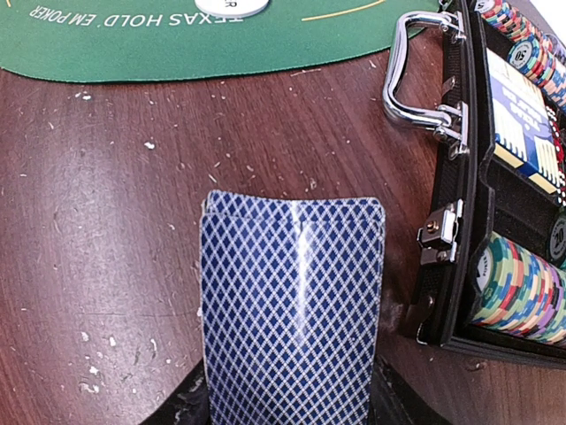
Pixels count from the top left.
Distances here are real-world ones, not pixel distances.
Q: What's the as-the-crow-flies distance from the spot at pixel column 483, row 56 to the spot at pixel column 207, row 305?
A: Approximately 18.3 cm.
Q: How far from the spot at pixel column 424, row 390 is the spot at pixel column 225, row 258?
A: Approximately 11.5 cm.
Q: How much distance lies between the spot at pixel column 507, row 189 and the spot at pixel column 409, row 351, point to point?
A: Approximately 10.6 cm.
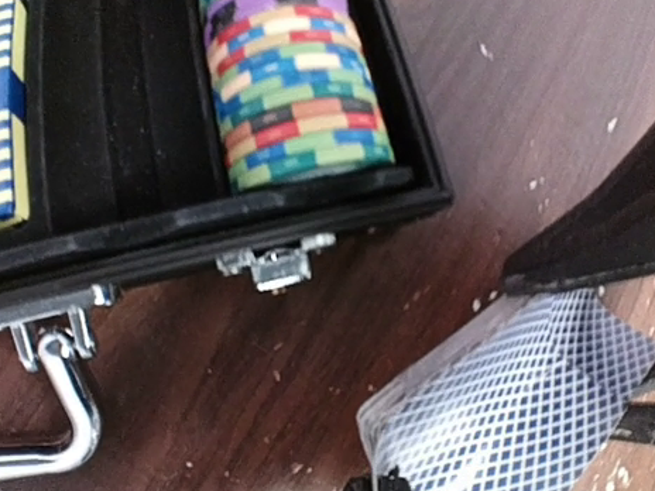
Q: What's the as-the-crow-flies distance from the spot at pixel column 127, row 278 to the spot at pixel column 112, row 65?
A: Approximately 7.3 cm.
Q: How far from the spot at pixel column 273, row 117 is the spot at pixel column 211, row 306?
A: Approximately 5.8 cm.
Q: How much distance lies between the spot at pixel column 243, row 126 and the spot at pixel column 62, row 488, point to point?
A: Approximately 10.9 cm.
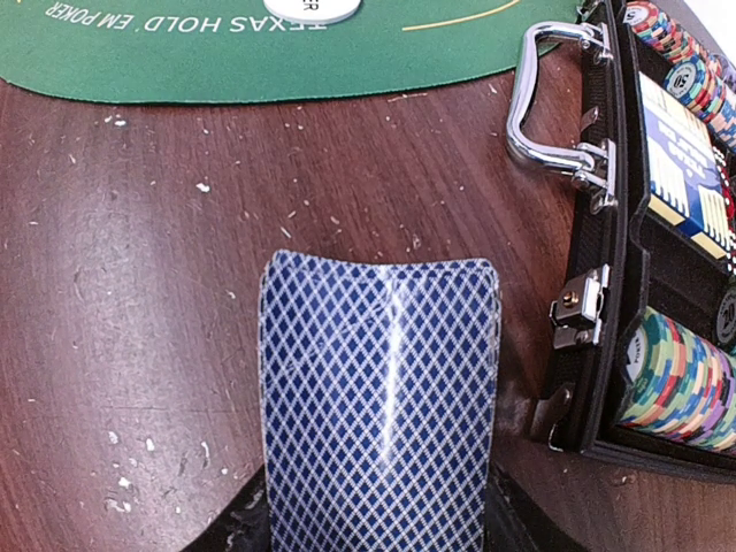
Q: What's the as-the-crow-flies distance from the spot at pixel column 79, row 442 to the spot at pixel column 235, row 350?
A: Approximately 6.5 cm.
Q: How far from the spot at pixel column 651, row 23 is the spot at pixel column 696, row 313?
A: Approximately 18.2 cm.
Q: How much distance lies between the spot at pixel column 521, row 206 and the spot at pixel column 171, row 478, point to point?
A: Approximately 15.7 cm.
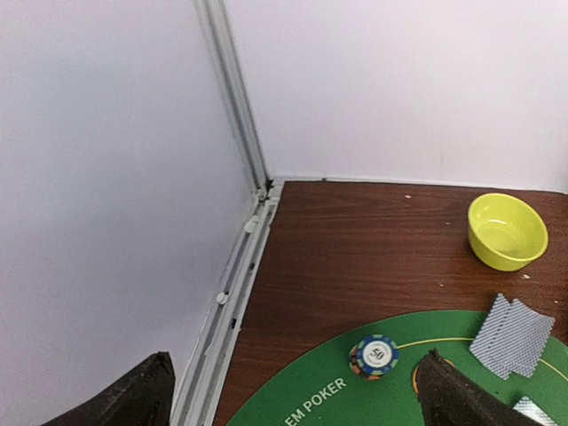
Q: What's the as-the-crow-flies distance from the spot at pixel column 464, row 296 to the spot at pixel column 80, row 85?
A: Approximately 43.3 cm.
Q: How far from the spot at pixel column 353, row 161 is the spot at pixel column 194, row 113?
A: Approximately 26.1 cm.
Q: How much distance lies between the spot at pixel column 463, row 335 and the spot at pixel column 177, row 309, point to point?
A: Approximately 32.5 cm.
